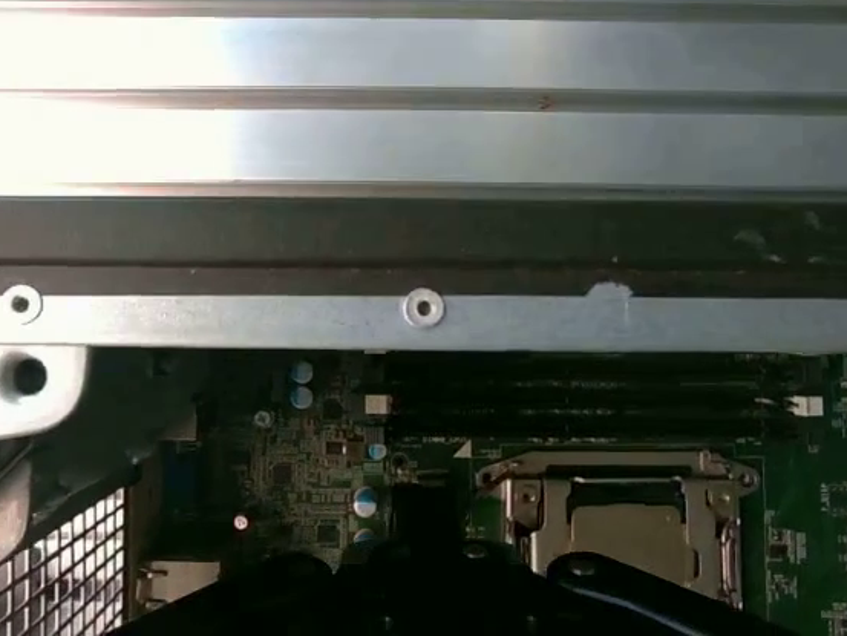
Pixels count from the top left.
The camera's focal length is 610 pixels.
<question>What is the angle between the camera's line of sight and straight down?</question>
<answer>4 deg</answer>
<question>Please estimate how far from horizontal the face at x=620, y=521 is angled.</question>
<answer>7 deg</answer>
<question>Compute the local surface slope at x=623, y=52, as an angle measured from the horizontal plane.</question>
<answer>0 deg</answer>
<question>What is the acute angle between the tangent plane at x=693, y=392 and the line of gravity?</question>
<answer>86 deg</answer>
